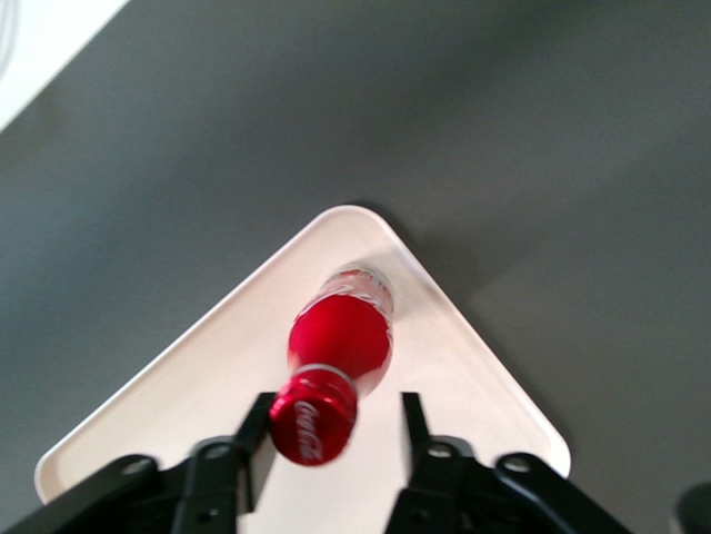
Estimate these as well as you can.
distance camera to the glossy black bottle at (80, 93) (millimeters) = Not in frame
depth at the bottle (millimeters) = 174
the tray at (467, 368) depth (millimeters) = 312
